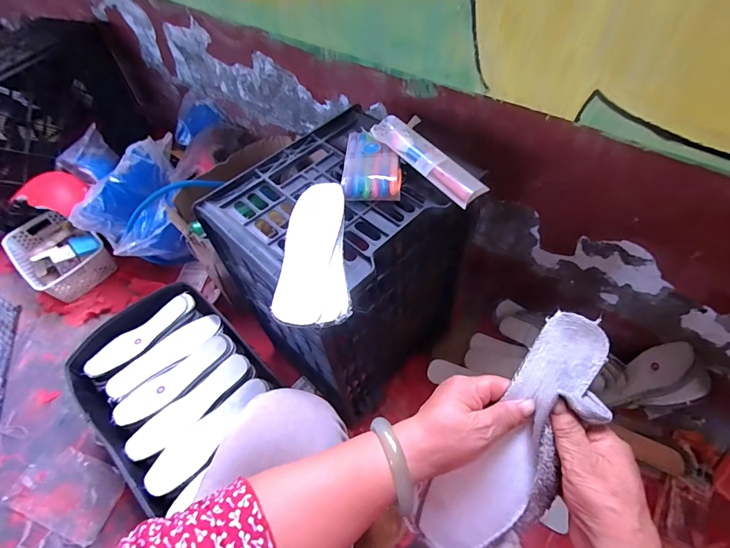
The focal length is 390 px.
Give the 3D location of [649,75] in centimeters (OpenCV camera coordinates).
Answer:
(34.3, -23.9, 46.5)

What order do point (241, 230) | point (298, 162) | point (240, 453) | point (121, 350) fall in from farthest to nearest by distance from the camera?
point (121, 350)
point (298, 162)
point (241, 230)
point (240, 453)

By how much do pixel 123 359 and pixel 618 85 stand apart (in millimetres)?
959

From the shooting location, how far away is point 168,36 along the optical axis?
109.3 cm

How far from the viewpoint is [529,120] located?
595 millimetres

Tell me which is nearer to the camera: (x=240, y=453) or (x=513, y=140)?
(x=240, y=453)

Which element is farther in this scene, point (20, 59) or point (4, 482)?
point (20, 59)

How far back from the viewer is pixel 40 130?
4.199 feet

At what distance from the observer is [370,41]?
691 millimetres

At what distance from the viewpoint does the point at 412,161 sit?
1.797 ft

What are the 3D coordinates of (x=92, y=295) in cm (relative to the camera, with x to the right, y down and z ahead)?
(-75.0, 6.0, 106.3)

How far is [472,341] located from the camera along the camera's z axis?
34.89 inches

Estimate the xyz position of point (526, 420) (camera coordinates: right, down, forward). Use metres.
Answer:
(0.134, 0.121, 0.319)

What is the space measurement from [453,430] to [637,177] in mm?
489

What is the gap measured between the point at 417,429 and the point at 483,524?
10.1 centimetres

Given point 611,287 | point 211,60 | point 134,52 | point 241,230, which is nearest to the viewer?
point 241,230

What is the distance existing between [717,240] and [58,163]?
1.512 meters

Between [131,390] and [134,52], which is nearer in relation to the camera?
[131,390]

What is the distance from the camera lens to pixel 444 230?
0.601m

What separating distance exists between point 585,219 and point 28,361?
1286 millimetres

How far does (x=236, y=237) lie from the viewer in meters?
0.510

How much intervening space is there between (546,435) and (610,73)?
1.495 ft

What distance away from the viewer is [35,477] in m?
0.793
